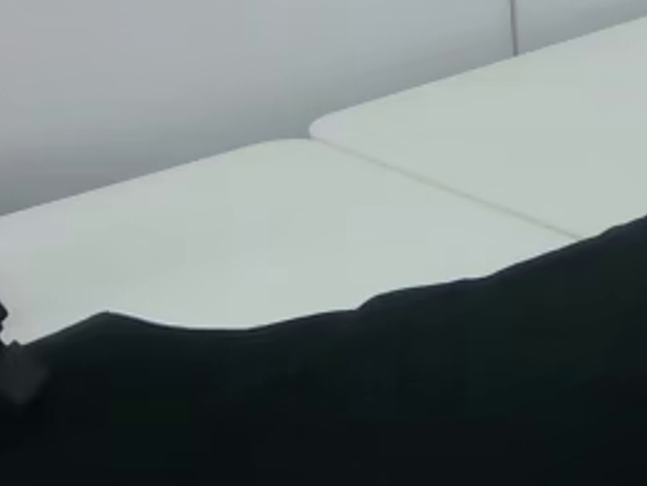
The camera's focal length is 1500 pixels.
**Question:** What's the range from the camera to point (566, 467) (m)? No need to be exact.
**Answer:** 0.47 metres

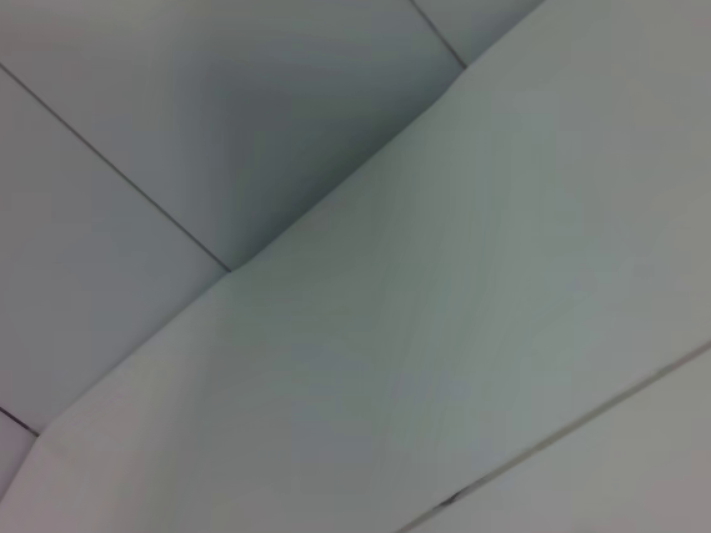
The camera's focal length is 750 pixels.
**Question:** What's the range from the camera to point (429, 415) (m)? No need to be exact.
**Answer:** 0.42 metres

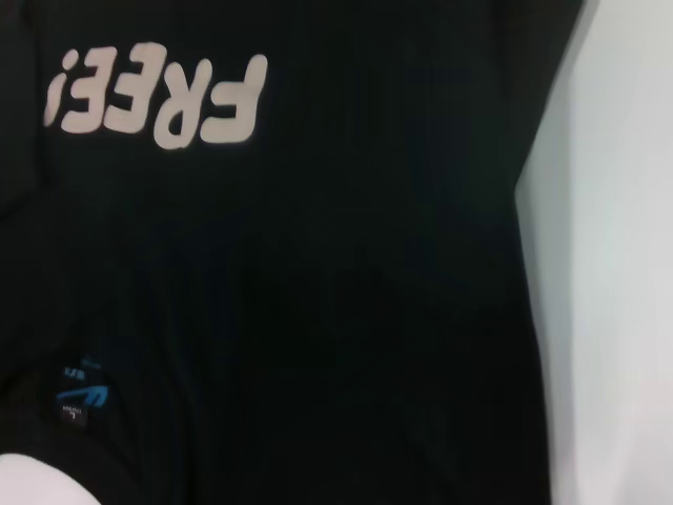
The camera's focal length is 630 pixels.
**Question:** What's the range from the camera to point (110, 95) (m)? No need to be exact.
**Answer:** 0.38 metres

